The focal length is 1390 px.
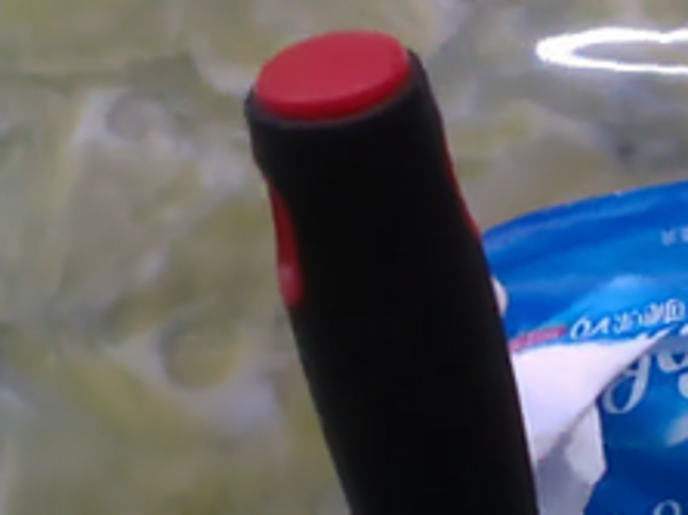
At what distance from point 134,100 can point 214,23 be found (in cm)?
3.9

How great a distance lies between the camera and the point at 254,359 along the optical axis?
1.532ft

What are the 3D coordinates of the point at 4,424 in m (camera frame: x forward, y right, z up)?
(0.483, -0.112, -0.056)

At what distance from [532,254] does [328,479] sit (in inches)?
3.94

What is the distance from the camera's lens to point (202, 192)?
48.8cm

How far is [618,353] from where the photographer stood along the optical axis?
386 millimetres

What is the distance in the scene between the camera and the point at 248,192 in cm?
48.3

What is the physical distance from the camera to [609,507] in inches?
15.41

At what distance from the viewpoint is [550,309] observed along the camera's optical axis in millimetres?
406

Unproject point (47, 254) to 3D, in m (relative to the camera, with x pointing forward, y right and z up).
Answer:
(0.495, -0.100, 0.001)

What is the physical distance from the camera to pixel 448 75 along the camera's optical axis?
1.560 feet

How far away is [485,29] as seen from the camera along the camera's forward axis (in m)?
0.48

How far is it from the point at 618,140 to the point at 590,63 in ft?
0.10

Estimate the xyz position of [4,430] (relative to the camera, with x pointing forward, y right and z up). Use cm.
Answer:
(48.2, -11.2, -5.8)

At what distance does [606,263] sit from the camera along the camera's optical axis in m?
0.41
